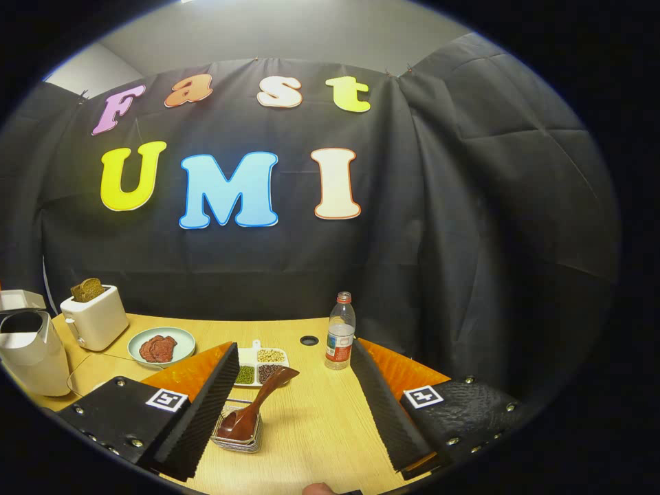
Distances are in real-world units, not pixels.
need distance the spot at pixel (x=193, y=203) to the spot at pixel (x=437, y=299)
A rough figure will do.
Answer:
Approx. 890 mm
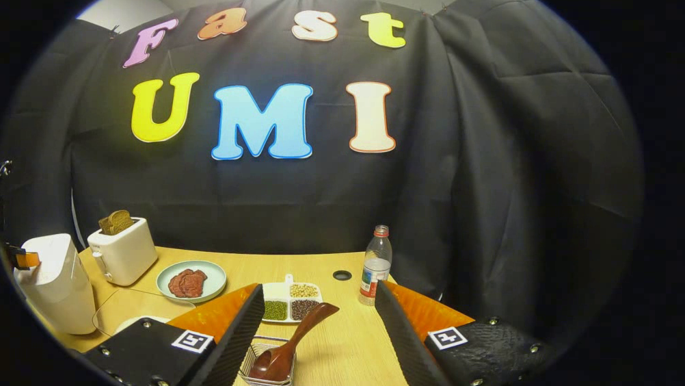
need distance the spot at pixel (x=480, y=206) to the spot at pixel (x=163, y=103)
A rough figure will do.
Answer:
Approx. 1182 mm
